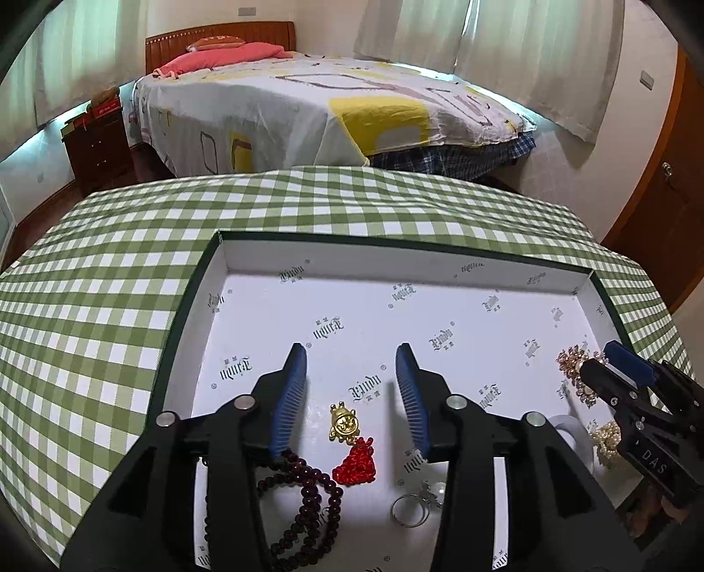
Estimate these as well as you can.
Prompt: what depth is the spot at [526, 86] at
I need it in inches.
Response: 35.4 inches from the camera.

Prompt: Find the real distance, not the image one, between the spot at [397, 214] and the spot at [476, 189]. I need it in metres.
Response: 0.218 metres

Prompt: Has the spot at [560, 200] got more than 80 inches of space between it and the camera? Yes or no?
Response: no

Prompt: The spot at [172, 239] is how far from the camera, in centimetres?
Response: 19.6 centimetres or so.

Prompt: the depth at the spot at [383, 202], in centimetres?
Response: 27.5 centimetres or so.

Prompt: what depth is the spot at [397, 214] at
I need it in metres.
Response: It's about 0.234 metres away.

